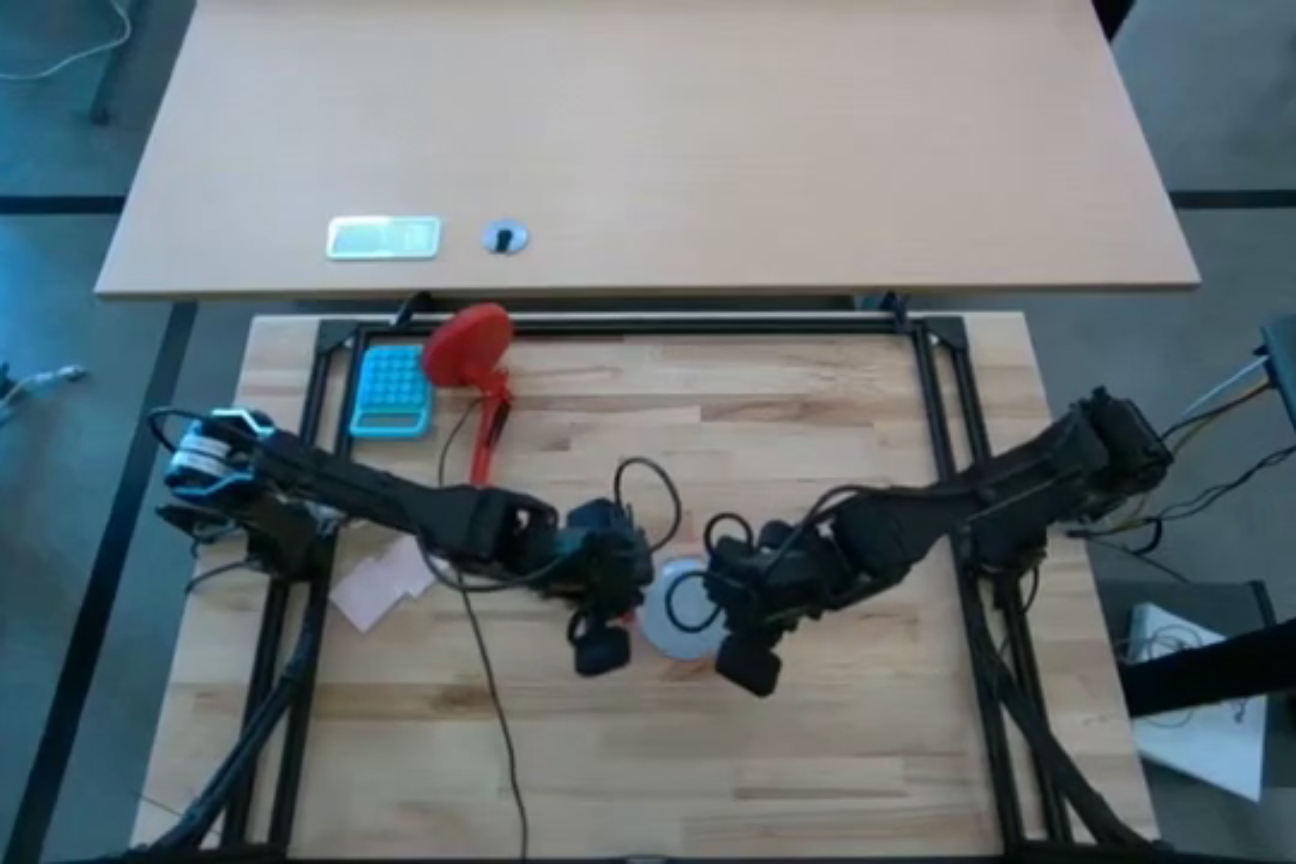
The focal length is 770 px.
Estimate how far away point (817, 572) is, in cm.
65.6
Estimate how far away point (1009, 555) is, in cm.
88.0
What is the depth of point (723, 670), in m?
0.73
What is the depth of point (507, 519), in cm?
69.8
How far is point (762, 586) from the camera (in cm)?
64.2
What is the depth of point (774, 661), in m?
0.74
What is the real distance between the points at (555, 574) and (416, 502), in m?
0.14
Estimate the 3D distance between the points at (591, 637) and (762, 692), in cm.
17.5
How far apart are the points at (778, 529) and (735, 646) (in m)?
0.15
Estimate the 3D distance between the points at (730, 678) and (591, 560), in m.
0.19
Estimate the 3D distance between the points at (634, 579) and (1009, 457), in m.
0.35
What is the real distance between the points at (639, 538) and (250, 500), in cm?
35.9
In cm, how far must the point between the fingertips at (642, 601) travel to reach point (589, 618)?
10.1
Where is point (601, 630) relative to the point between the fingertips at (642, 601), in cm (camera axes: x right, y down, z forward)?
-4.3, 0.5, -10.7
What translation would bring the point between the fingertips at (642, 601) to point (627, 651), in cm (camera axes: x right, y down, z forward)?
-1.7, 2.6, -11.2
